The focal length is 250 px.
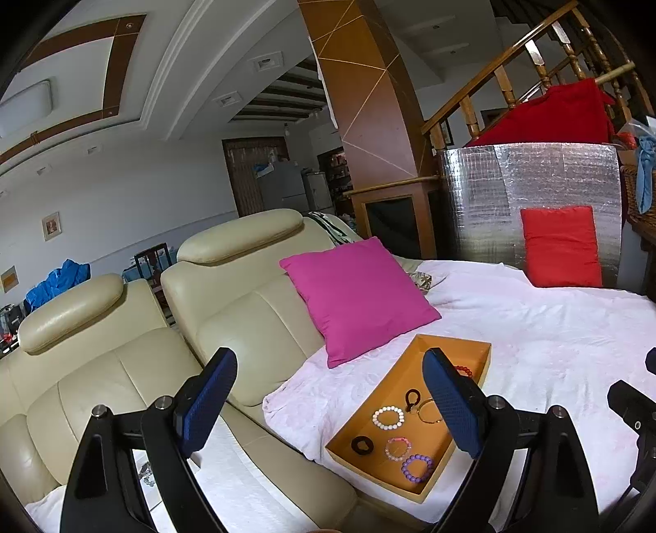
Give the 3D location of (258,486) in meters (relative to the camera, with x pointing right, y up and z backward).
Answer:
(-0.129, -0.384, -0.339)

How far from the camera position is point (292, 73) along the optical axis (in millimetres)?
2750

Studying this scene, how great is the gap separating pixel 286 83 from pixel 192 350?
13.430 ft

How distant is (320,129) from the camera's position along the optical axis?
5.037m

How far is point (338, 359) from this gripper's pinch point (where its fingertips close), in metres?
0.574

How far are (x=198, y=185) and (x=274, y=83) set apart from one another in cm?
221.4

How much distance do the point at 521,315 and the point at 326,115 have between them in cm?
561.1

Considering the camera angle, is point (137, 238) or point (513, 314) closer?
point (513, 314)

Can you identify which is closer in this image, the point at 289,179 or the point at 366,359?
the point at 366,359

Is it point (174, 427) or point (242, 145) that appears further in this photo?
point (242, 145)

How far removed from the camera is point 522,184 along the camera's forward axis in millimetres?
857

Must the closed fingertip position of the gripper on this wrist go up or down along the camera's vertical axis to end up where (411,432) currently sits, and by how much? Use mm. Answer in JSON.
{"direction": "down", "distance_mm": 255}

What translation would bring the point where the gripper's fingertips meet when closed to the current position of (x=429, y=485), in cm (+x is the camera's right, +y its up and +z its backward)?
(15.6, -27.6, -13.3)

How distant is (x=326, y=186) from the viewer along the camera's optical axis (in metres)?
5.307

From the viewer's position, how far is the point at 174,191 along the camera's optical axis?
11.604ft

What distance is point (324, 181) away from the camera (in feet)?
17.218

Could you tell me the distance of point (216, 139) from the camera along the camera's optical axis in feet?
12.982

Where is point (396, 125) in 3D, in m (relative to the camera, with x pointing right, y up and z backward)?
(0.322, 0.720, -0.975)

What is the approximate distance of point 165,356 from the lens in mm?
638

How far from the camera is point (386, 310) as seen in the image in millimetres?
716

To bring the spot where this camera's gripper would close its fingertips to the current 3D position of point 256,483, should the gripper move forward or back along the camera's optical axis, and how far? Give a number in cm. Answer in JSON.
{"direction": "forward", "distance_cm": 21.6}

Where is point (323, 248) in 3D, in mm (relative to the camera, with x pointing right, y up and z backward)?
(-14, 137, -1065)

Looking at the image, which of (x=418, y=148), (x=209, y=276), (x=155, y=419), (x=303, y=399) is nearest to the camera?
(x=155, y=419)

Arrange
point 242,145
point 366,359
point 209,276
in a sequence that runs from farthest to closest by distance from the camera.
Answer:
point 242,145 > point 209,276 > point 366,359

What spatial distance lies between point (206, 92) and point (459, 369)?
370.5 cm

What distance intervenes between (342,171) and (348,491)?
18.431 feet

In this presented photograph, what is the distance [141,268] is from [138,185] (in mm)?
2120
